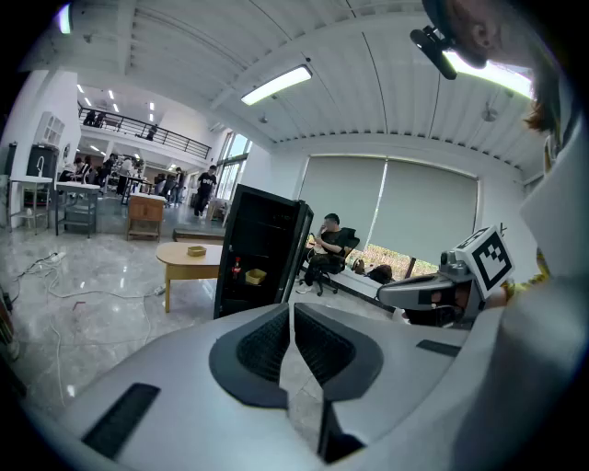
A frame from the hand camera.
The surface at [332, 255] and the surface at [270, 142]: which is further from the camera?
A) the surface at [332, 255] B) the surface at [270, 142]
B
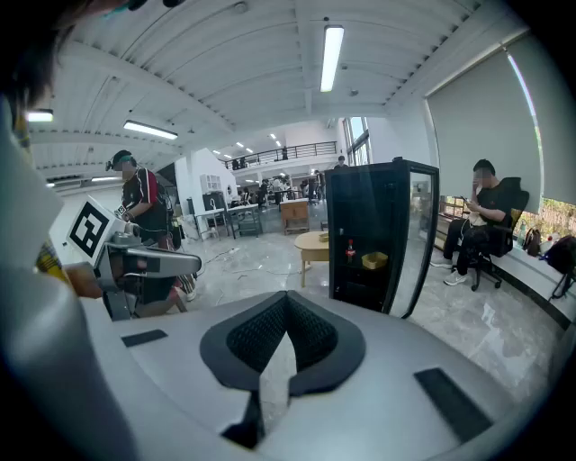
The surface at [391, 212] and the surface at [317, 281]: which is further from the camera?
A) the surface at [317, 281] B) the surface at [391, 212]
A
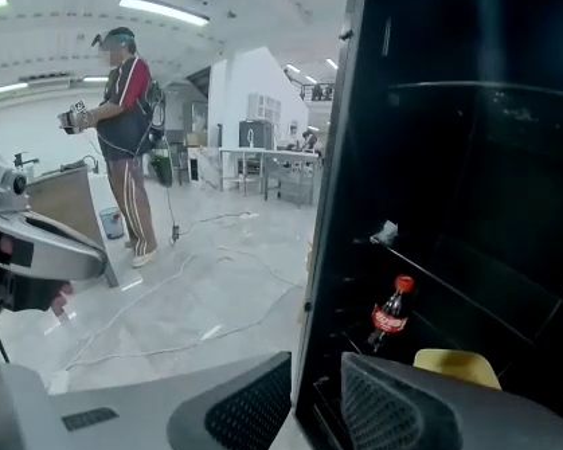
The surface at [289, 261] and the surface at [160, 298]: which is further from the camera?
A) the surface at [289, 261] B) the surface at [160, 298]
A
